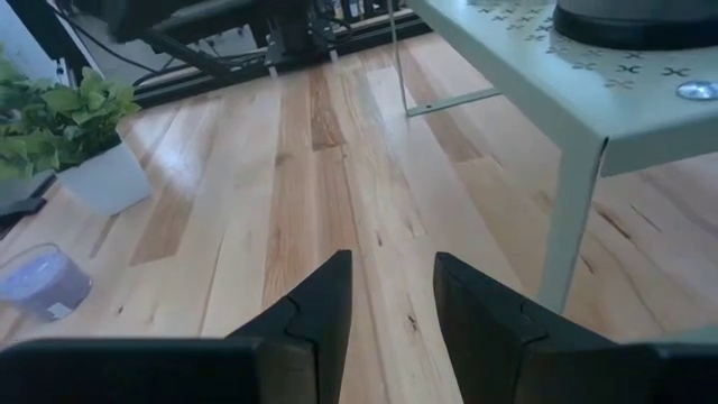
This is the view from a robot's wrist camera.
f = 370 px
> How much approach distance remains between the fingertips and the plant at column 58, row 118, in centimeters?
Looks like 23.0cm.
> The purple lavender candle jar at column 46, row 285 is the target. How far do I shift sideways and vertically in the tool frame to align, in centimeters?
The gripper should go 25.7cm to the left and 10.4cm down.
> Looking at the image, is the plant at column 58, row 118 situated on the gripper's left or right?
Going by the photo, left.
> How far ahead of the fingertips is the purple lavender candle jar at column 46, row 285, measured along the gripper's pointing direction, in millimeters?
148mm in the pointing direction.
